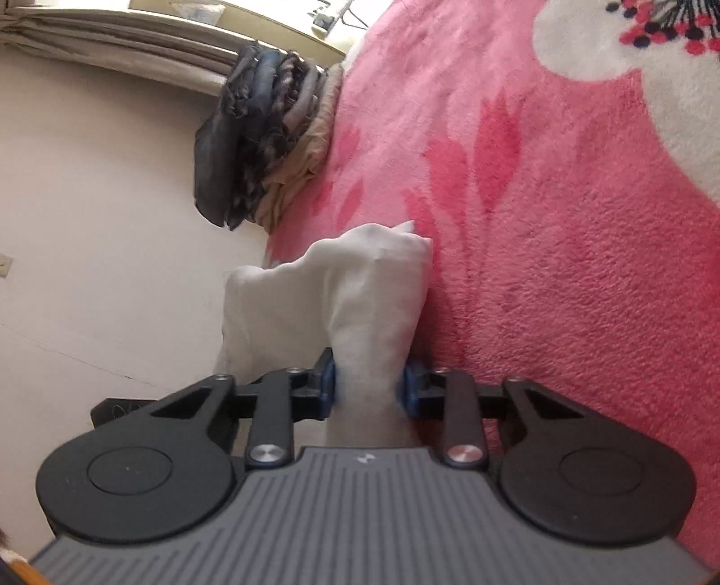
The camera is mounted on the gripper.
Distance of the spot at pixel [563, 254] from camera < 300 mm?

yep

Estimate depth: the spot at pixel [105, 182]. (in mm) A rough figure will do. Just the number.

1042

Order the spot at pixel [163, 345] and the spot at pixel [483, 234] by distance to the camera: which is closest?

spot at pixel [483, 234]

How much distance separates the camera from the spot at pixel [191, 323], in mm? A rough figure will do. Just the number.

1073

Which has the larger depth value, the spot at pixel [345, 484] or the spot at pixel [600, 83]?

spot at pixel [600, 83]

